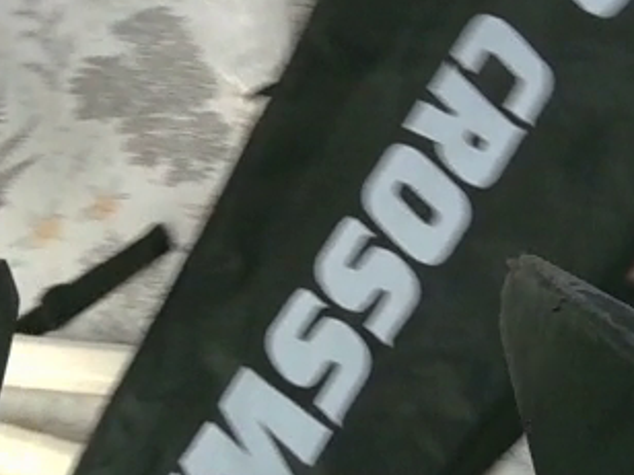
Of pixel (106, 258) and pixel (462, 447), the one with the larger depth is pixel (106, 258).
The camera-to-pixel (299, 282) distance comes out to 0.42 meters.
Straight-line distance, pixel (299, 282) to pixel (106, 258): 0.12 meters.
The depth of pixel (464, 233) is 0.43 meters.
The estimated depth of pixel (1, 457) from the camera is 0.41 meters.
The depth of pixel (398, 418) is 0.39 meters.
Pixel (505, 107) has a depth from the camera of 0.45 meters.
